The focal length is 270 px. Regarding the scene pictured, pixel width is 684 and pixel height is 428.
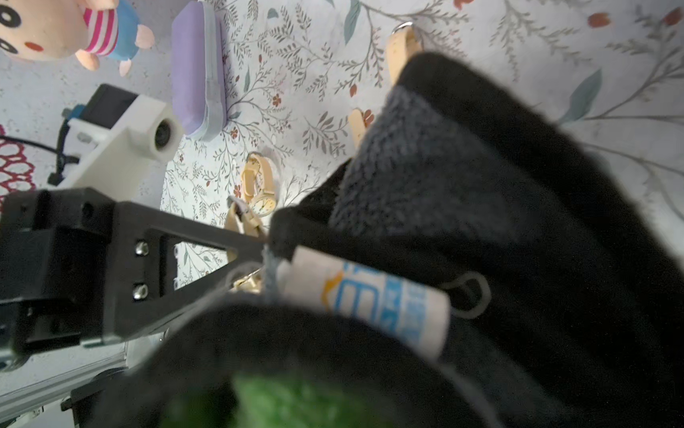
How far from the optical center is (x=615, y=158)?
156mm

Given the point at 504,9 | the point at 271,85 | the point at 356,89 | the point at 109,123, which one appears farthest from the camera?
the point at 271,85

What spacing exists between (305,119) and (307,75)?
43mm

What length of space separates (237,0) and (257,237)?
0.36 m

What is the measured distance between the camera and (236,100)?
357 millimetres

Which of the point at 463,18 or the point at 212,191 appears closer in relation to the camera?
the point at 463,18

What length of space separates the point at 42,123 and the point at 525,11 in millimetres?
630

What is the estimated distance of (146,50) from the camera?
0.45 metres

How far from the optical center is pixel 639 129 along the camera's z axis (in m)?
0.15

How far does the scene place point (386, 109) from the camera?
64mm

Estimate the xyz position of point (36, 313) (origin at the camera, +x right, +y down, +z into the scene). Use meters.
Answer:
(-0.124, 0.038, 0.101)

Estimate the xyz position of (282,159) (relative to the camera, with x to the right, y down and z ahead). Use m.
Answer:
(-0.071, -0.060, 0.310)

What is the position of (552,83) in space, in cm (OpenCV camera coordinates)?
(12.8, -7.5, 17.1)

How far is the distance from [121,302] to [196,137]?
280 millimetres

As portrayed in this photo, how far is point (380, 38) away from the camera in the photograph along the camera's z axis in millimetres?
233

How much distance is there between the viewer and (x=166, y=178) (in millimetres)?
492

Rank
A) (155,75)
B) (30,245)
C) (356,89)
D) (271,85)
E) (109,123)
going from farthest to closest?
1. (155,75)
2. (271,85)
3. (356,89)
4. (109,123)
5. (30,245)

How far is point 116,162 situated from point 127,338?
0.321 feet

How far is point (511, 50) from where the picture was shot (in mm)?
182

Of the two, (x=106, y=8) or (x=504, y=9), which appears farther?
(x=106, y=8)

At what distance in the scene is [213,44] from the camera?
0.36 m

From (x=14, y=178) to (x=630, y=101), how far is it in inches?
28.20

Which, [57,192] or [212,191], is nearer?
[57,192]
